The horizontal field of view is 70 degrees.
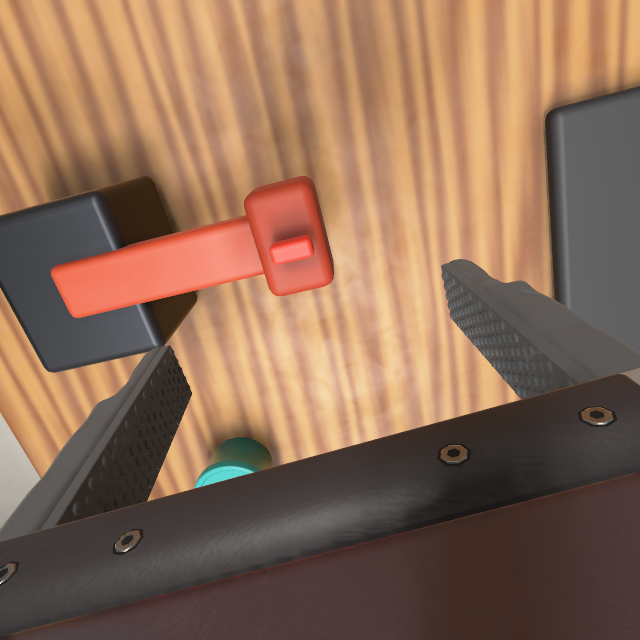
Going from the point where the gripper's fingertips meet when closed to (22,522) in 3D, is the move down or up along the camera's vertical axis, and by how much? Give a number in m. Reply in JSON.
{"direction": "down", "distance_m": 0.039}

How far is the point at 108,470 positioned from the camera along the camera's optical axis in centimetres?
12.1

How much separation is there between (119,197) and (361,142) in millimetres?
194

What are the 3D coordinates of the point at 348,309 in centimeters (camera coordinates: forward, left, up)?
(43.7, -2.7, 1.0)

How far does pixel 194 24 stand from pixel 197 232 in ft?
0.571

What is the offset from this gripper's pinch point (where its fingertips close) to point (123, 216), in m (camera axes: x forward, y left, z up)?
(0.135, 0.134, 0.077)

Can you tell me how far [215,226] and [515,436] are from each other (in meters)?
0.265

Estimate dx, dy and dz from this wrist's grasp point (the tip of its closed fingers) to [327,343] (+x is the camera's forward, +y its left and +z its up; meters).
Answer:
(0.266, -0.011, -0.018)

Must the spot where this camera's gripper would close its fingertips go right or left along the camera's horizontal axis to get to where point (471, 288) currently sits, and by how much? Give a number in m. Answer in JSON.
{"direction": "right", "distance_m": 0.052}

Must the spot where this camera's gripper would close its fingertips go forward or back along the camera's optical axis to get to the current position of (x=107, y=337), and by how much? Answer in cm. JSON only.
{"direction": "forward", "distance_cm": 15.1}

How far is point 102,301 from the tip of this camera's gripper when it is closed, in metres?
0.199

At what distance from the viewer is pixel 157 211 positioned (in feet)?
1.246

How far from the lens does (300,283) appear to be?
29.9 centimetres

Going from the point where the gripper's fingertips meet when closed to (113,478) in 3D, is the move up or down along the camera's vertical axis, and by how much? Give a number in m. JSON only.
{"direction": "down", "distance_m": 0.037}

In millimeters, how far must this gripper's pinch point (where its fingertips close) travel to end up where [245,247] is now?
136

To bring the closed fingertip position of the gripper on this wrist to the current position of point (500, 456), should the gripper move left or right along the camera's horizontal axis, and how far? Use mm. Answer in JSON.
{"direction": "right", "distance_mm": 28}

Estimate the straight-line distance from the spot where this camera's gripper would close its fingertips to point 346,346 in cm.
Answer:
27.0

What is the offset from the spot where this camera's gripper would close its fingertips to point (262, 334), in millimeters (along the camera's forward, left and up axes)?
(264, 53, -9)

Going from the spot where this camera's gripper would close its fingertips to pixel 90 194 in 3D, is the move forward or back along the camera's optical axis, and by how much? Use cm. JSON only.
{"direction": "forward", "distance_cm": 11.4}

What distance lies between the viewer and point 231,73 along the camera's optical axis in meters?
0.361
